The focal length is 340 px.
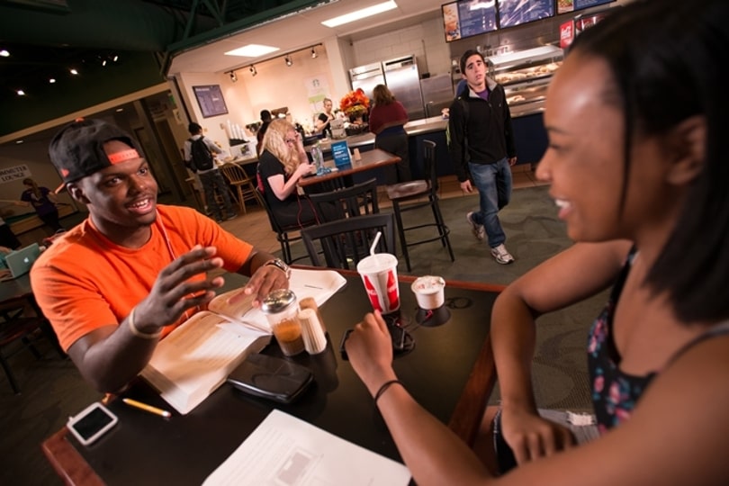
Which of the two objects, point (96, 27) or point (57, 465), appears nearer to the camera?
point (57, 465)

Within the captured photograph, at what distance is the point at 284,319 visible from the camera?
0.98 m

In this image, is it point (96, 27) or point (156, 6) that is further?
point (156, 6)

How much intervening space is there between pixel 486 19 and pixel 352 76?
288 centimetres

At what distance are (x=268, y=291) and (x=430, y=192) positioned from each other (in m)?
2.20

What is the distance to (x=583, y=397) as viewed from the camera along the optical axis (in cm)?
165

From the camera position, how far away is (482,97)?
2787 millimetres

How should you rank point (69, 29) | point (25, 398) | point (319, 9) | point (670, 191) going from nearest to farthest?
point (670, 191), point (25, 398), point (69, 29), point (319, 9)

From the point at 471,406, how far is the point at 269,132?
117 inches

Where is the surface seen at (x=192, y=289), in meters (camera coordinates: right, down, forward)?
(-0.45, 0.12, 0.90)

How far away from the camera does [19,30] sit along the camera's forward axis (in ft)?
10.6

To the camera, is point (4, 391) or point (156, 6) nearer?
point (4, 391)

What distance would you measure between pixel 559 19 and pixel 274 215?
666 cm

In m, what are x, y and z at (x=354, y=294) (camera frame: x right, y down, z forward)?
(-0.04, 0.19, 1.27)

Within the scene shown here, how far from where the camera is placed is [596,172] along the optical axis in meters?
0.48

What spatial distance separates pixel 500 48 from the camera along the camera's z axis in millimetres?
6602

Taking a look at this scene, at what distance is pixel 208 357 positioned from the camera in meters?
1.03

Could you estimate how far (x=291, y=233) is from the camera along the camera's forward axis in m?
5.04

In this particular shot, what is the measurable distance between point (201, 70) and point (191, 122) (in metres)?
1.47

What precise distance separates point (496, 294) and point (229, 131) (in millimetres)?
8179

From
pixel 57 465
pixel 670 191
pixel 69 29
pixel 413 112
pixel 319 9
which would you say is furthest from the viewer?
pixel 413 112

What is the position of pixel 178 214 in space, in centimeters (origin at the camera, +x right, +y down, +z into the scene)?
(-84, -13, 153)

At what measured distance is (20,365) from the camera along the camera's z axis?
3207 millimetres
